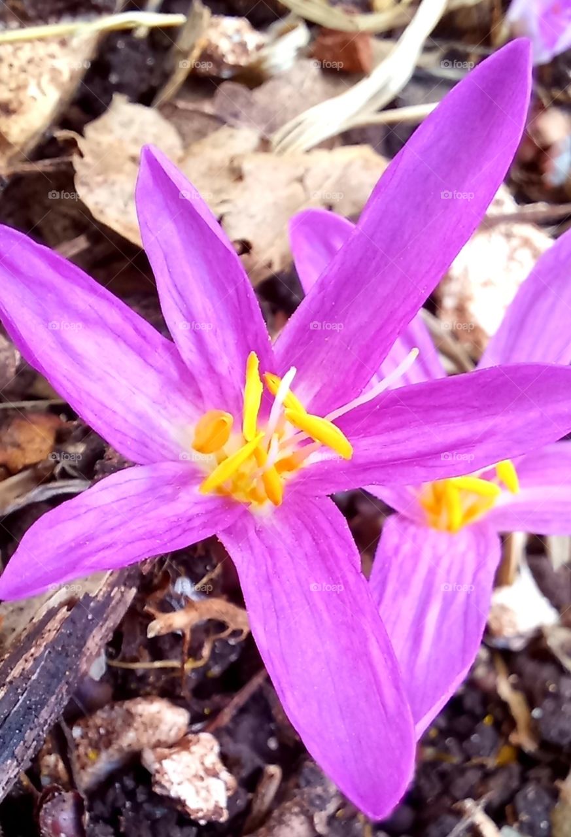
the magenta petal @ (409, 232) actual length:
47 mm
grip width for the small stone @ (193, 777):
9 mm
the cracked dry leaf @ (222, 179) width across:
23 mm
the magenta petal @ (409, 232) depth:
137 mm
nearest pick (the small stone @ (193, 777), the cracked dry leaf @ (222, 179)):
the small stone
